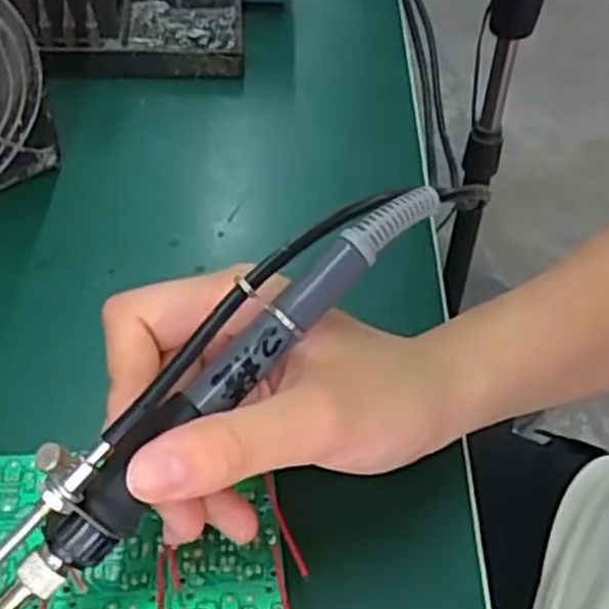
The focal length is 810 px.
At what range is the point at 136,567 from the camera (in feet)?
0.817

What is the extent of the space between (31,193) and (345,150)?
0.573 feet

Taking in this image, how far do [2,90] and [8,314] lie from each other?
10.0 centimetres

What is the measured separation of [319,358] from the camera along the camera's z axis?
23.6cm

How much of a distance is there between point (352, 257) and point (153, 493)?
8.5 cm

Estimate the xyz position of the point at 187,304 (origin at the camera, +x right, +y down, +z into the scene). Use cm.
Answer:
(-3.5, 0.0, 23.6)

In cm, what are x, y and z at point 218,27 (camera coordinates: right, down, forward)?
(-5.2, -16.7, 48.3)

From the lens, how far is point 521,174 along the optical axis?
164.3 cm

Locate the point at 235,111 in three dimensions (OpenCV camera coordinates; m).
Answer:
(-0.039, -0.108, 0.450)

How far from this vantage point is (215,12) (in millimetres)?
495

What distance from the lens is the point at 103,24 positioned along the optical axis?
44.0cm

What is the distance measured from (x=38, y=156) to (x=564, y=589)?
0.337 metres

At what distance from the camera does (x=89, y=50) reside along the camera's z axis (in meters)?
0.443

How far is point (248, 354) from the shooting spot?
0.226 meters

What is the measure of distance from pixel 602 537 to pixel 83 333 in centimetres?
28.7

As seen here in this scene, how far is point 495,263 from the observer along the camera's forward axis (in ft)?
4.763

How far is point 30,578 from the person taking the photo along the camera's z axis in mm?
215
